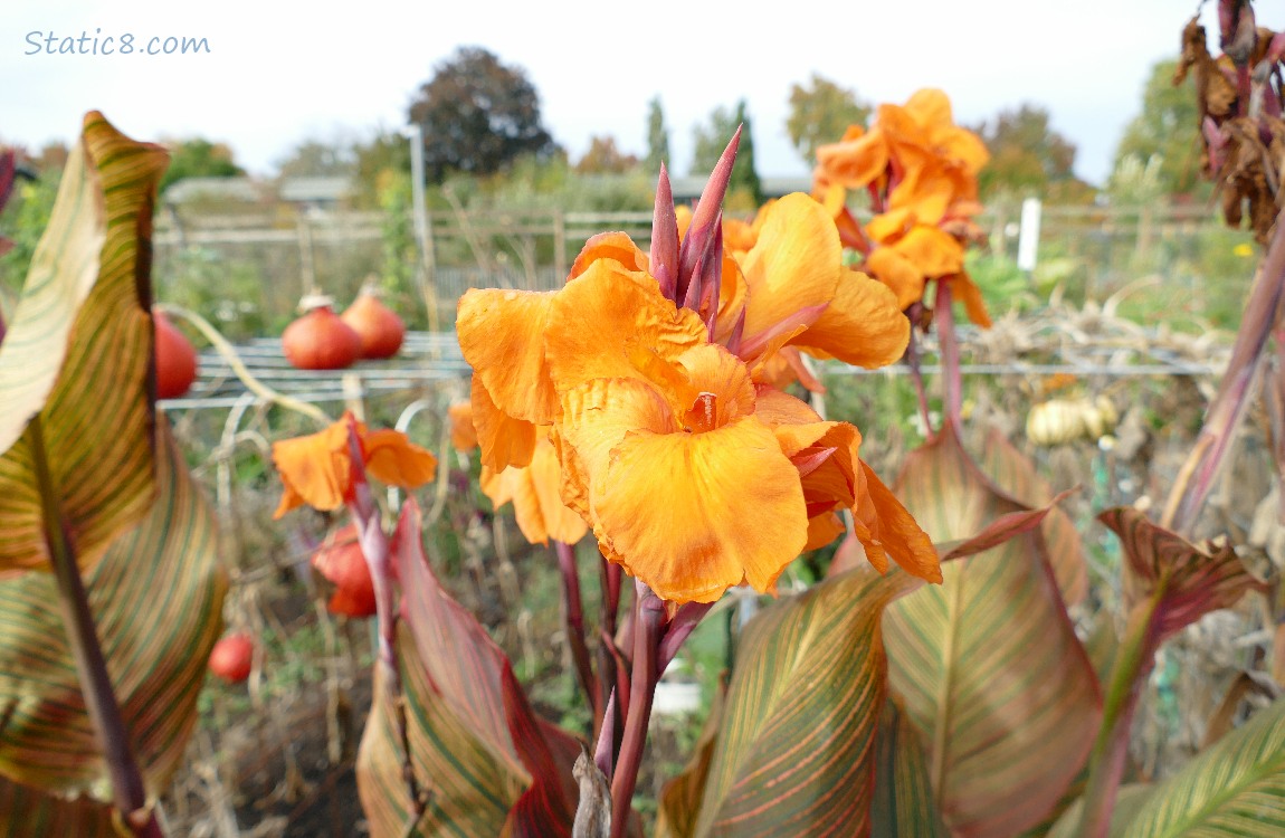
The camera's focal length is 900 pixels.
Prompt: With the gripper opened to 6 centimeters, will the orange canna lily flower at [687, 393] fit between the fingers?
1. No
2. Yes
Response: 1.

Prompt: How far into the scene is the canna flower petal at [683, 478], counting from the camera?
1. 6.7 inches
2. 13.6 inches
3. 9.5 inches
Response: 3.

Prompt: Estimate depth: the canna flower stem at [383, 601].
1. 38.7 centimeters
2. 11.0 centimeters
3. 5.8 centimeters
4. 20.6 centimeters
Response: 1.

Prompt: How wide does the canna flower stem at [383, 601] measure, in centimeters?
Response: 0.9 centimeters

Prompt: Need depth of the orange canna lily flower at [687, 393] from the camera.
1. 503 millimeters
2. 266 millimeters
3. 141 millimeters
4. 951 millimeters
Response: 2.

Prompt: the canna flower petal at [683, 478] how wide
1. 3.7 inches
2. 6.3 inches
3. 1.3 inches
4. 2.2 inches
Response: 4.

